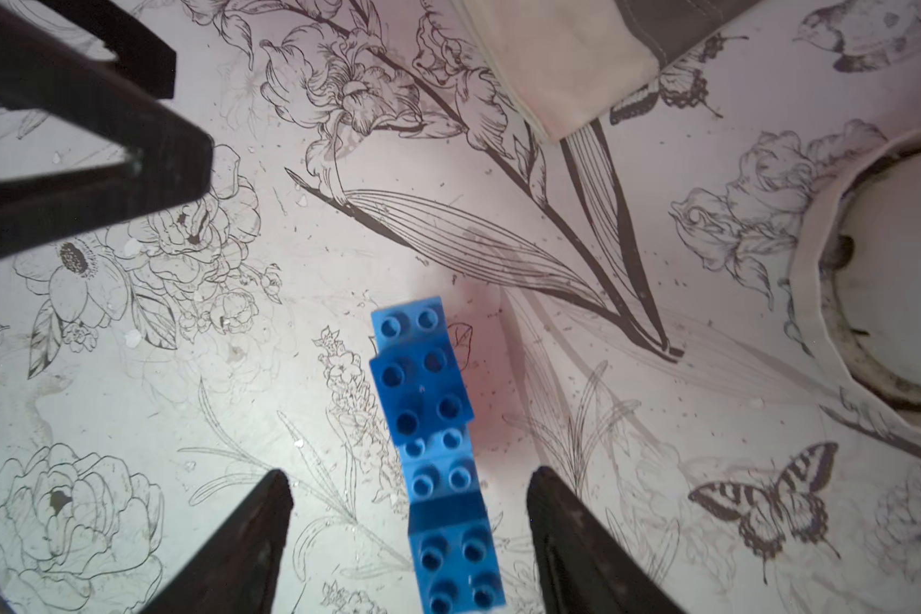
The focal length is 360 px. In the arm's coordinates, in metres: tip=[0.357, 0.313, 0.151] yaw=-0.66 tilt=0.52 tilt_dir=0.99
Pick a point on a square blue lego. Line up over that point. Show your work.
Square blue lego: at (415, 369)
Spot straight below the gripper: (415, 440)
Offset right in the picture: about 0.000 m
Offset up in the picture: about 0.023 m
Picture right, in the arm's axes = (cos(yaw), sin(yaw)) = (cos(-0.66), sin(-0.66)) = (0.790, -0.613)
Picture up, in the arm's axes = (-sin(yaw), cos(yaw)) = (0.613, 0.790)
Move = offset right * picture right + offset up * picture up = 0.000 * (0.790, -0.613) + 0.023 * (0.613, 0.790) = (0.014, 0.018) m
Goal = tip + move = (0.357, 0.313) + (0.014, 0.018) = (0.371, 0.331) m
Length of the move = sqrt(0.014^2 + 0.018^2) = 0.023 m
Lined up to begin with (within 0.02 m)? 0.023 >= 0.02, so no
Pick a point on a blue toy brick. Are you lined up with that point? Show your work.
Blue toy brick: at (451, 547)
Spot straight below the gripper: (415, 440)
Offset right in the picture: about 0.013 m
Offset up in the picture: about -0.039 m
Picture right, in the arm's axes = (cos(yaw), sin(yaw)) = (cos(-0.66), sin(-0.66)) = (0.790, -0.613)
Picture up, in the arm's axes = (-sin(yaw), cos(yaw)) = (0.613, 0.790)
Move = offset right * picture right + offset up * picture up = 0.013 * (0.790, -0.613) + (-0.039) * (0.613, 0.790) = (-0.014, -0.039) m
Goal = tip + move = (0.357, 0.313) + (-0.014, -0.039) = (0.343, 0.274) m
Length of the move = sqrt((-0.014)^2 + (-0.039)^2) = 0.041 m
Lined up (within 0.02 m)? 0.041 >= 0.02, so no
